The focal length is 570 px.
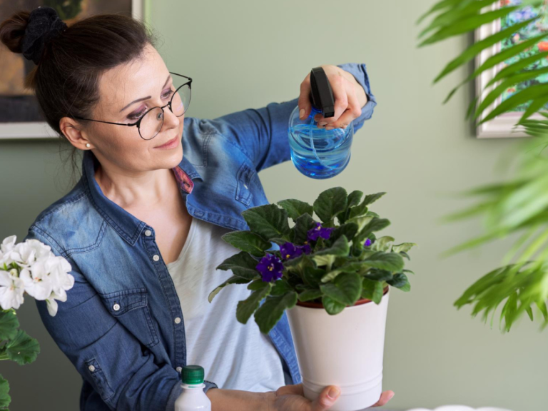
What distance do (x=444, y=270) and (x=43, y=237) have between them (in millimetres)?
988

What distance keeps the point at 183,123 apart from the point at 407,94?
58 cm

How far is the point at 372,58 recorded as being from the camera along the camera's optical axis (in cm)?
149

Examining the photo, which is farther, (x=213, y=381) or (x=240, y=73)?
(x=240, y=73)

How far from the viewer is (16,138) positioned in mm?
1701

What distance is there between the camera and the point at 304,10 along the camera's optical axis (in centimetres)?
151

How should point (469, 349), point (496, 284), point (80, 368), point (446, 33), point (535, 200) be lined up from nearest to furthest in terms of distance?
point (535, 200) < point (446, 33) < point (496, 284) < point (80, 368) < point (469, 349)

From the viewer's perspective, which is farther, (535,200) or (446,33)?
(446,33)

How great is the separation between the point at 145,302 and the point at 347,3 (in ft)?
2.99

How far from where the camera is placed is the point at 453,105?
57.8 inches

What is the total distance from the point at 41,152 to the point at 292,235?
1.14 metres

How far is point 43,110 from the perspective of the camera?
1334mm

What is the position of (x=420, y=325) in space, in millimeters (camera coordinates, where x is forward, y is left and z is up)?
(1519, -383, -315)

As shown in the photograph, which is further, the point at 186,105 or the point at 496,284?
the point at 186,105

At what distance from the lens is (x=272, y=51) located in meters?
1.54

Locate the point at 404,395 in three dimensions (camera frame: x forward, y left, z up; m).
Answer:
(1.54, -0.34, -0.50)

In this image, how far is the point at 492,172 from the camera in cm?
146

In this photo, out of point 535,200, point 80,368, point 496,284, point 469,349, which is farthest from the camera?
point 469,349

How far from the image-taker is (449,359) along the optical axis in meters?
1.51

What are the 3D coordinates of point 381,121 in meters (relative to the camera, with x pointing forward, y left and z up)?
(1.50, -0.28, 0.22)

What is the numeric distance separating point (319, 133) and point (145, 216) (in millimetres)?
477

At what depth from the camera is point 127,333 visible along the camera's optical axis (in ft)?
4.21

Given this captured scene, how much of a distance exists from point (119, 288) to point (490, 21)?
97 centimetres
